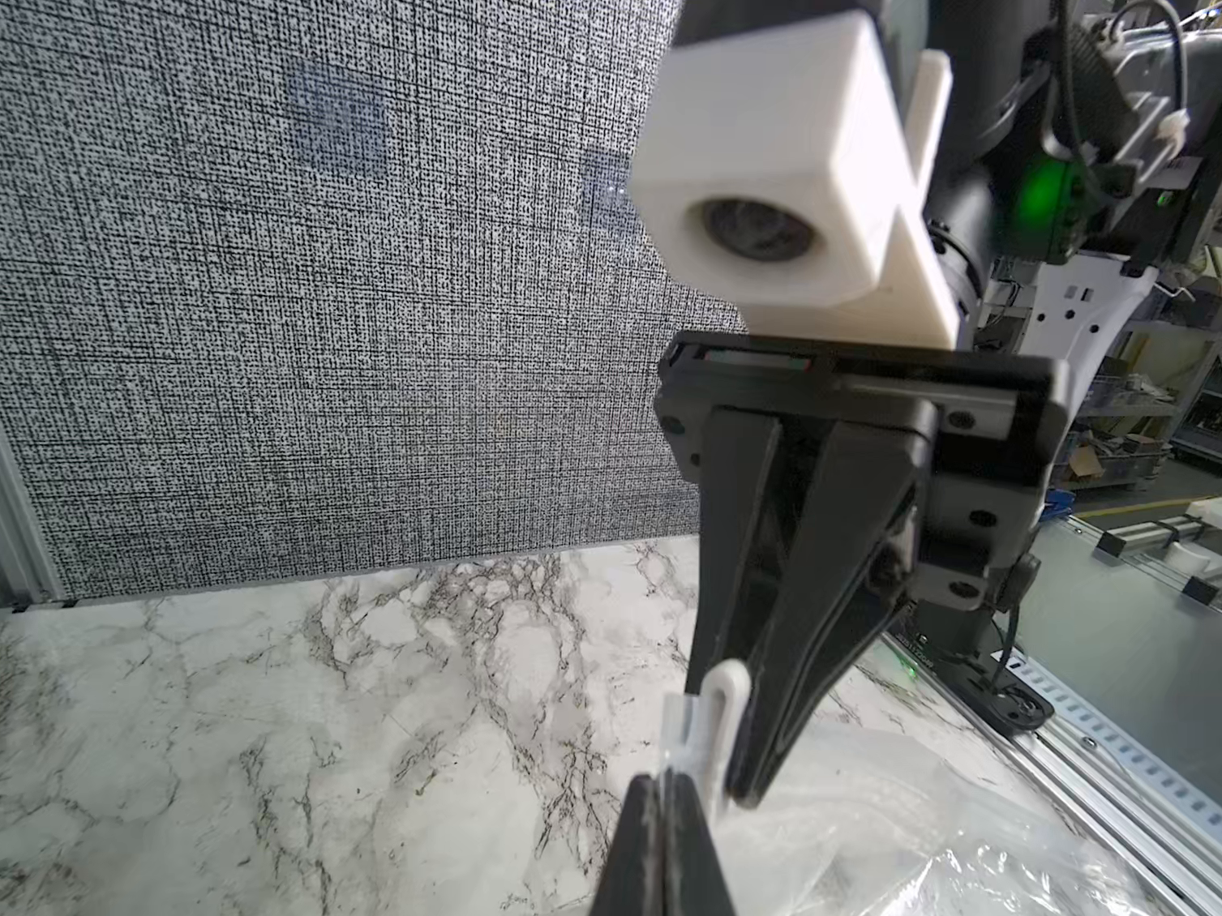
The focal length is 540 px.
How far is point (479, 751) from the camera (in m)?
0.362
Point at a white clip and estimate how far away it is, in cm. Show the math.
Position in the image: (701, 720)
Edge pixels: (662, 727), (734, 743)
Apparent span = sqrt((734 - 662)^2 + (743 - 727)^2) = 74 px
True span: about 1.4 cm
Distance = focal length * true span / apparent span = 540 * 1.4 / 74 = 10.2 cm
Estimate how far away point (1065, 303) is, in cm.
37.2
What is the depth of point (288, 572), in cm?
54.6
